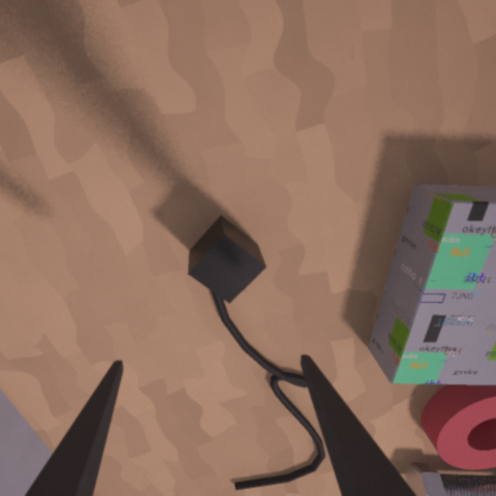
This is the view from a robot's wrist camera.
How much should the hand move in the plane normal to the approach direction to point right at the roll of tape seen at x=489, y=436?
About 198mm right and 117mm down.
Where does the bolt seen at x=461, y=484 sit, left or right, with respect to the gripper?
It's right for the bolt seen at x=461, y=484.
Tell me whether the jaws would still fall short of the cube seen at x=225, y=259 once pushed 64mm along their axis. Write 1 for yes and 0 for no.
0
